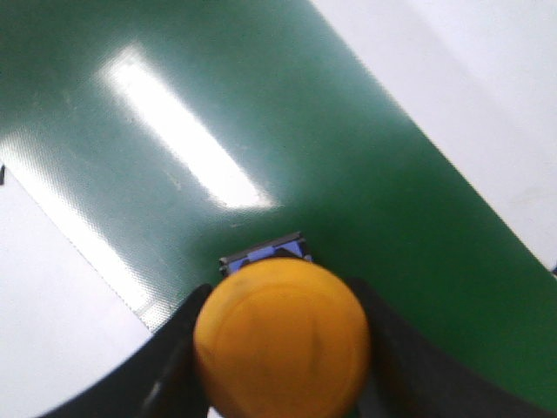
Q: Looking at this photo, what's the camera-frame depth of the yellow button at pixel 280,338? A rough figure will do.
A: About 3 in.
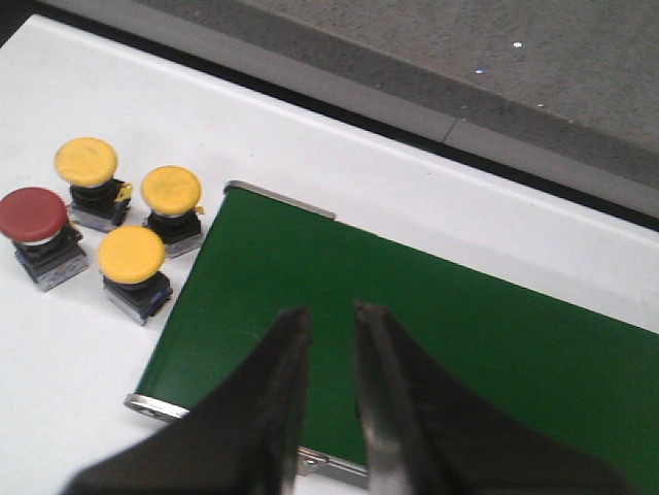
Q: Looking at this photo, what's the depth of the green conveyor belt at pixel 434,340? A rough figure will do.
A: About 13 in.
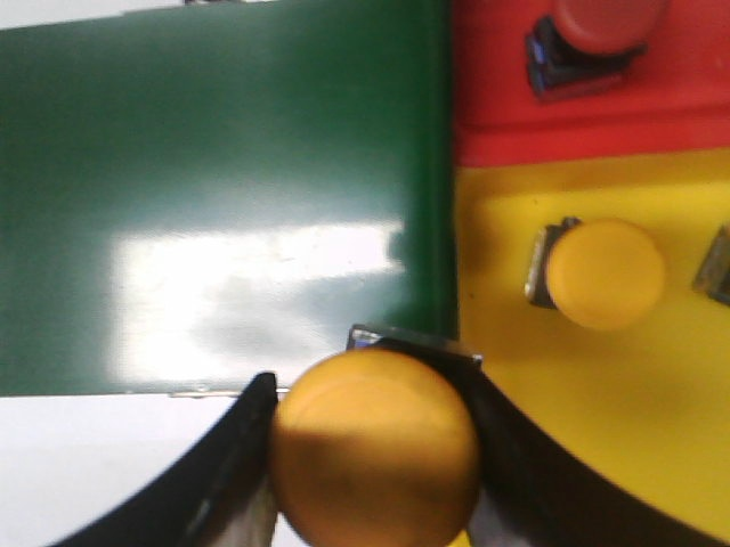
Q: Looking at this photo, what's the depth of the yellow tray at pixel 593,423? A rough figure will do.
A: About 10 in.
